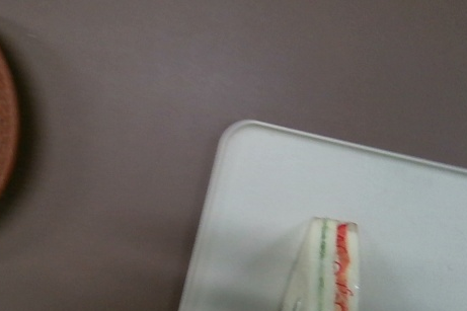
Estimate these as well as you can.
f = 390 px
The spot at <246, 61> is 0 millimetres above the table.
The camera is 439 millimetres above the table.
